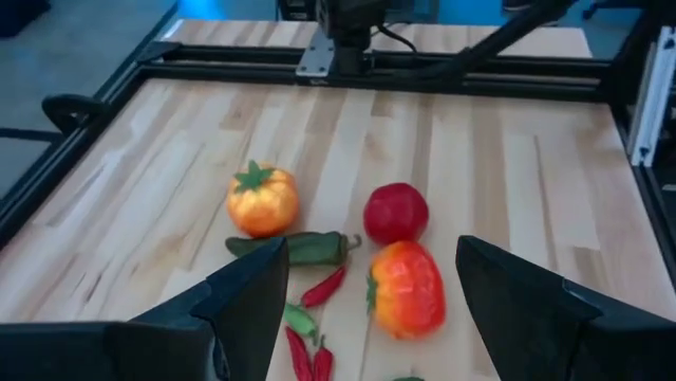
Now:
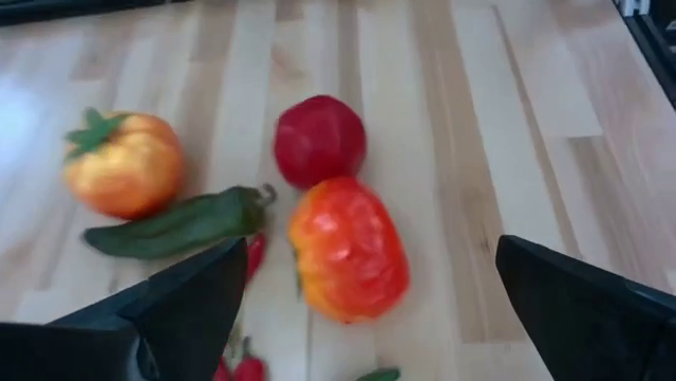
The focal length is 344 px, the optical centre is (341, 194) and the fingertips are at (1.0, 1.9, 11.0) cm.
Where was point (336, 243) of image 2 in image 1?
[404, 283]
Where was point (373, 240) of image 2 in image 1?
[427, 285]
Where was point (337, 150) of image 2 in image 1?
[409, 223]
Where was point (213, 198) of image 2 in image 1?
[318, 236]
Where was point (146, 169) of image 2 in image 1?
[280, 207]
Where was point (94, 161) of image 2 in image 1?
[251, 195]
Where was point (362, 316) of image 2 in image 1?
[411, 334]
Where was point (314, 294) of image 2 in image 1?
[384, 312]
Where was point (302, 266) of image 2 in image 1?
[379, 293]
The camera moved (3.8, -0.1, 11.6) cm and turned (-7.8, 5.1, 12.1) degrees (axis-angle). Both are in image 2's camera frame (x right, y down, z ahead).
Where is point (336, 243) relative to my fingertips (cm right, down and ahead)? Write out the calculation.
Same point in image 1: (404, 283)
Lens distortion: small
With the camera's turn undone = (404, 283) rotated by (7.8, -5.1, -12.1) degrees = (384, 223)
Parallax in x = 384 − 336 = 48 px
Pixels from centre = 384 − 341 = 43 px
Depth = (focal length × move right − pixels from centre × move ahead) ÷ parallax = (344 × 3.8 − 43 × 11.6) ÷ 48 = (1307.2 − 498.8) ÷ 48 = 808.4 ÷ 48 = 16.8 cm
Right of the camera = (x − centre x) × depth ÷ focal length = (336 − 341) × 16.8 ÷ 344 = -0.2 cm
Down from the camera = (y − centre y) × depth ÷ focal length = (243 − 194) × 16.8 ÷ 344 = 2.4 cm
From the fingertips = (right, down, depth) − fingertips = (-0.2, 2.4, 16.8) − (1.0, 1.9, 11.0) = (-1.2, 0.5, 5.8) cm
Between the fingers? no
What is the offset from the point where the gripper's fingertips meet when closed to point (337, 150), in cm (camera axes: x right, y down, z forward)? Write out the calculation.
Same point in image 1: (409, 223)
Lens distortion: small
With the camera's turn undone = (409, 223) rotated by (7.8, -5.1, -12.1) degrees = (377, 165)
Parallax in x = 377 − 337 = 40 px
Pixels from centre = 377 − 341 = 36 px
Depth = (focal length × move right − pixels from centre × move ahead) ÷ parallax = (344 × 3.8 − 36 × 11.6) ÷ 40 = (1307.2 − 417.6) ÷ 40 = 889.6 ÷ 40 = 22.2 cm
Right of the camera = (x − centre x) × depth ÷ focal length = (337 − 341) × 22.2 ÷ 344 = -0.3 cm
Down from the camera = (y − centre y) × depth ÷ focal length = (150 − 194) × 22.2 ÷ 344 = -2.8 cm
From the fingertips = (right, down, depth) − fingertips = (-0.3, -2.8, 22.2) − (1.0, 1.9, 11.0) = (-1.3, -4.7, 11.2) cm
Between the fingers? no
